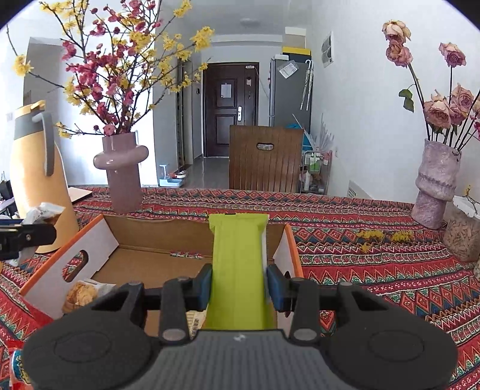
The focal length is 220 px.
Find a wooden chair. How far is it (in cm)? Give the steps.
Pixel: (265, 158)
Endpoints: (229, 156), (300, 161)
Apparent size = sqrt((300 - 229)^2 + (161 - 156)^2) = 71 px
Physical size: about 37.9 cm
Depth = focal length * physical size / apparent size = 220 * 37.9 / 71 = 117.4 cm
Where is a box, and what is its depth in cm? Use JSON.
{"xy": [149, 261], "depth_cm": 34.8}
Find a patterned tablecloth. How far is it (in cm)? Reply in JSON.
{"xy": [360, 270], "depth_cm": 33.0}
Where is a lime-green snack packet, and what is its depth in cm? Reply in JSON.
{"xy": [238, 264], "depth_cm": 13.3}
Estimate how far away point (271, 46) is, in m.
3.38
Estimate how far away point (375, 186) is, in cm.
106.7
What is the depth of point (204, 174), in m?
3.49
